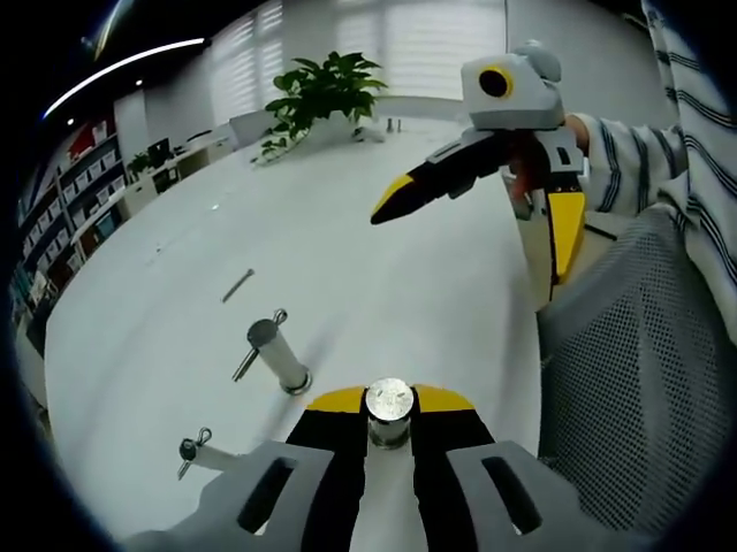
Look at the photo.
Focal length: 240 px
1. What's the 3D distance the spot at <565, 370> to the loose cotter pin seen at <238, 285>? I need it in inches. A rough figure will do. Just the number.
14
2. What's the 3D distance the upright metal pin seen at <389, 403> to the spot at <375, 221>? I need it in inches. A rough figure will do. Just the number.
5
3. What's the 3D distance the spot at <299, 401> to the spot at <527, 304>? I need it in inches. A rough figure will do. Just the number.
9
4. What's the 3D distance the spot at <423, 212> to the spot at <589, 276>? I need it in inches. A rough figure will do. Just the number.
10
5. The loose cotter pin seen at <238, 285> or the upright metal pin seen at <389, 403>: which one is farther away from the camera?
loose cotter pin
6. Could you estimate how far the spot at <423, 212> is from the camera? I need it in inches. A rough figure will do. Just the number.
14
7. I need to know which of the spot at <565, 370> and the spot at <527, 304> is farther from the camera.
spot at <527, 304>
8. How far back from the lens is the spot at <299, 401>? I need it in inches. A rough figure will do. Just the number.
6
